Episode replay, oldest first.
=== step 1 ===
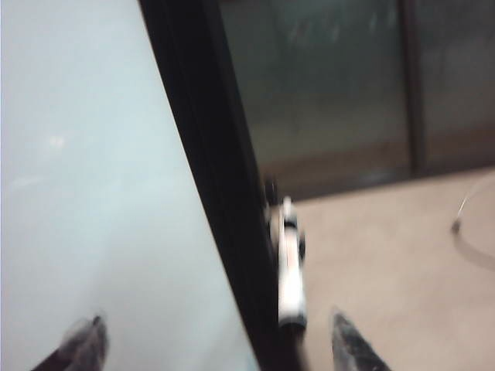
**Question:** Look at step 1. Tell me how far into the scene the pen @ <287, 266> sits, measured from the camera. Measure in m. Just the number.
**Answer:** 0.22

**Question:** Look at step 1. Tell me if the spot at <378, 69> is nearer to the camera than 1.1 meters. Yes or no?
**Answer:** no

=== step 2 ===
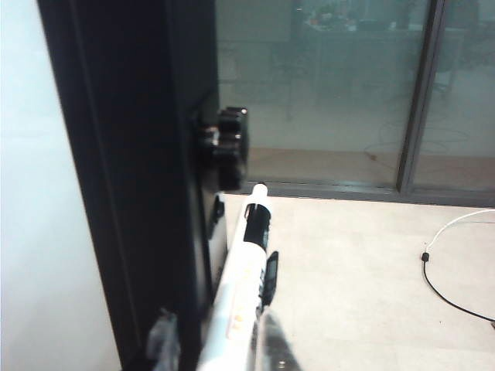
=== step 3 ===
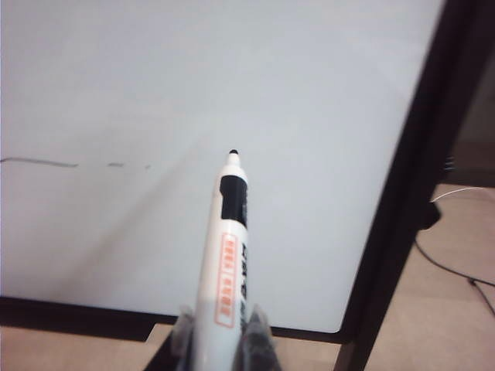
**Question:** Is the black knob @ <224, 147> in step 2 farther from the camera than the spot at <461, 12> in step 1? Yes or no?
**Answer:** no

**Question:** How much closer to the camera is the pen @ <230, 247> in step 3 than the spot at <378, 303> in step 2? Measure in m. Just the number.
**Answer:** 1.14

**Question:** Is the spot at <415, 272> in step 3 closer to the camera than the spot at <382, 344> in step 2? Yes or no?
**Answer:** no

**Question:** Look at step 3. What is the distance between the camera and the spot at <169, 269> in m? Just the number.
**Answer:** 0.38

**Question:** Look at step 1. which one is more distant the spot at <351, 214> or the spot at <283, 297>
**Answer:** spot at <351, 214>

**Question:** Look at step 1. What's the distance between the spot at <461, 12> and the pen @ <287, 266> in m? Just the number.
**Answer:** 1.76

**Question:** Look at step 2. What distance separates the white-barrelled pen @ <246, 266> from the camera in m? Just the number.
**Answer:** 0.11

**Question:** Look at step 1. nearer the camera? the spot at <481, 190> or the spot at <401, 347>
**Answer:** spot at <401, 347>

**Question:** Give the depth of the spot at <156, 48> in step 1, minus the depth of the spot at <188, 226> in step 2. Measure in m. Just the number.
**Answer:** 0.09

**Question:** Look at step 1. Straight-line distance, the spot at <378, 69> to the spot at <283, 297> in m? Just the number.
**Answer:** 1.63

